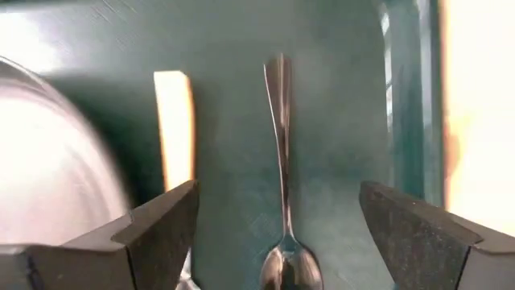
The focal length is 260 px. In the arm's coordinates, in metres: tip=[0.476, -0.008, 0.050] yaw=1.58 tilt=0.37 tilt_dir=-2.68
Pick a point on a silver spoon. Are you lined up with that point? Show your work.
Silver spoon: pixel (280, 154)
Going straight down, the gripper lands at: (289, 177)
Offset right in the image: about -0.006 m
Offset up in the image: about 0.014 m
Image right, in the arm's axes = (cos(yaw), sin(yaw)) = (cos(1.58), sin(1.58)) = (-0.009, 1.000)
Image up, in the arm's axes = (-sin(yaw), cos(yaw)) = (-1.000, -0.009)
Move = offset right * image right + offset up * image up = -0.006 * (-0.009, 1.000) + 0.014 * (-1.000, -0.009) = (-0.014, -0.006) m
Goal = tip + move = (0.476, -0.008) + (-0.014, -0.006) = (0.462, -0.014) m
Length of the move = sqrt((-0.014)^2 + (-0.006)^2) = 0.015 m
Lined up (within 0.02 m)? 0.015 < 0.02, so yes
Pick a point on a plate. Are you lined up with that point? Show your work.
Plate: pixel (47, 177)
Going straight down, the gripper lands at: (289, 177)
Offset right in the image: about -0.168 m
Offset up in the image: about -0.002 m
Image right, in the arm's axes = (cos(yaw), sin(yaw)) = (cos(1.58), sin(1.58)) = (-0.009, 1.000)
Image up, in the arm's axes = (-sin(yaw), cos(yaw)) = (-1.000, -0.009)
Move = offset right * image right + offset up * image up = -0.168 * (-0.009, 1.000) + (-0.002) * (-1.000, -0.009) = (0.004, -0.168) m
Goal = tip + move = (0.476, -0.008) + (0.004, -0.168) = (0.480, -0.176) m
Length of the move = sqrt(0.004^2 + (-0.168)^2) = 0.168 m
Lined up (within 0.02 m)? 0.168 >= 0.02, so no
